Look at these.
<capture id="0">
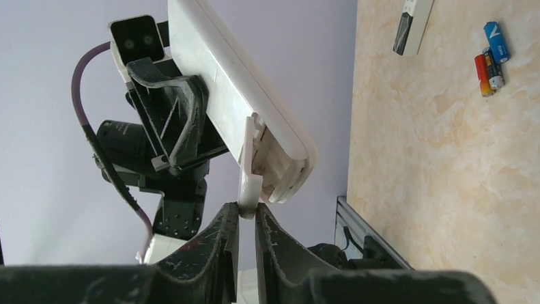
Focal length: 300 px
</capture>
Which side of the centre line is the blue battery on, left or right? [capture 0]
right

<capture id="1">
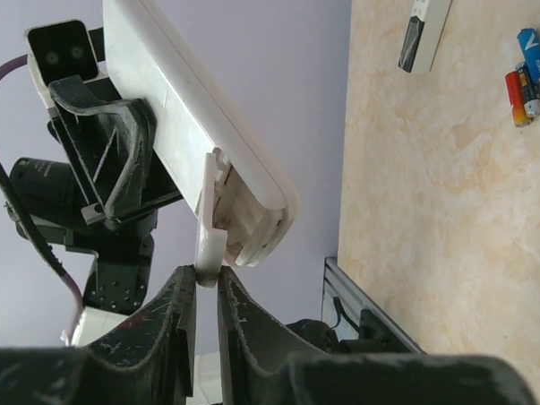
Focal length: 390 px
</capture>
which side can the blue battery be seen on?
right

